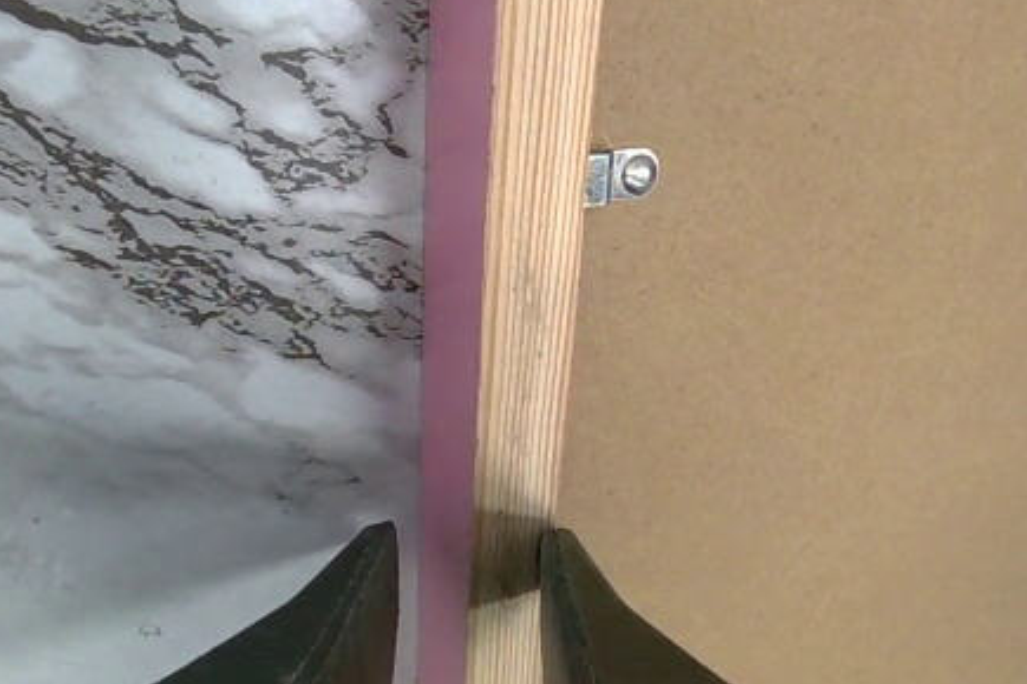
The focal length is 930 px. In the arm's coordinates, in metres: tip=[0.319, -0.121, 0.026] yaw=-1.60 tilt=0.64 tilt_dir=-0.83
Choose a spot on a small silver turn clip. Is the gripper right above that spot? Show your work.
Small silver turn clip: at (619, 175)
Going straight down, the gripper lands at: (466, 548)
Gap right in the picture ≈ 0.030 m
Gap up in the picture ≈ 0.056 m
Picture right, in the arm's axes = (cos(yaw), sin(yaw)) = (cos(-1.60), sin(-1.60)) = (-0.029, -1.000)
Picture up, in the arm's axes = (-sin(yaw), cos(yaw)) = (1.000, -0.029)
Move = gap right · picture right + gap up · picture up = 0.030 · (-0.029, -1.000) + 0.056 · (1.000, -0.029) = (0.055, -0.032) m
Goal = tip + move = (0.319, -0.121) + (0.055, -0.032) = (0.374, -0.153) m
Distance to move = √(0.055² + (-0.032)²) = 0.064 m
Lined up (within 0.02 m)? 0.064 ≥ 0.02, so no
